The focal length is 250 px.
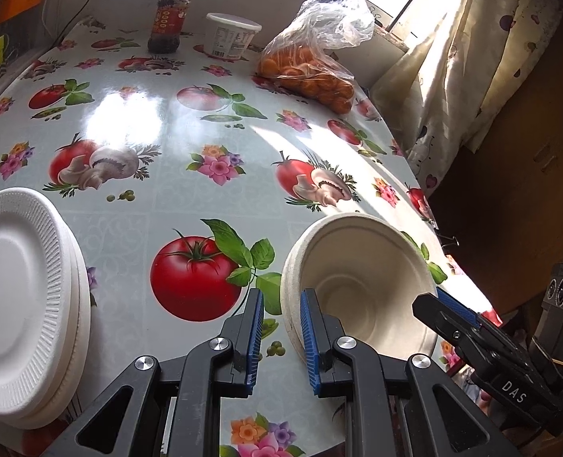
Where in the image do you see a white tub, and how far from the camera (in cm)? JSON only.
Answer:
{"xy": [229, 36], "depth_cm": 36.1}

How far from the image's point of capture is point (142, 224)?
0.174 m

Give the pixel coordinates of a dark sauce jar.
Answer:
(171, 22)

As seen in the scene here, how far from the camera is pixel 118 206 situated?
0.563 feet

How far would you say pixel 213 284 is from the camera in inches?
6.87

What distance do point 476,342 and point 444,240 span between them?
31.2cm

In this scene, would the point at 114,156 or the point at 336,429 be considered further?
the point at 114,156

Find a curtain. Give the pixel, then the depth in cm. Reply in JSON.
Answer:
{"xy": [461, 86], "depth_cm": 43.7}

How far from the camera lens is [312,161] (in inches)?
12.09

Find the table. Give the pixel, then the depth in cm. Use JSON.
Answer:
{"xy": [185, 190], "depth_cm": 20.8}

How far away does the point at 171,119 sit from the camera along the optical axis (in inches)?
9.85

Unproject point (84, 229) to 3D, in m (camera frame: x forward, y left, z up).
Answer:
(0.148, 0.156, 0.000)

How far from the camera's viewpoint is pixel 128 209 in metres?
0.174

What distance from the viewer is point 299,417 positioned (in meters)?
0.139

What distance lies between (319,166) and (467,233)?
862 millimetres

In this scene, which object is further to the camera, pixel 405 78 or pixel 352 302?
pixel 405 78

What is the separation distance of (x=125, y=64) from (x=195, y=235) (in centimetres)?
36.0

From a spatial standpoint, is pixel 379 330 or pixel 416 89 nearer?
pixel 379 330

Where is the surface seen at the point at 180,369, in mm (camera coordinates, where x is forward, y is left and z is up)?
(69, 35, -49)

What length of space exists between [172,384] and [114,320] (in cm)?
10.1

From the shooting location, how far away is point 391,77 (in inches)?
24.24
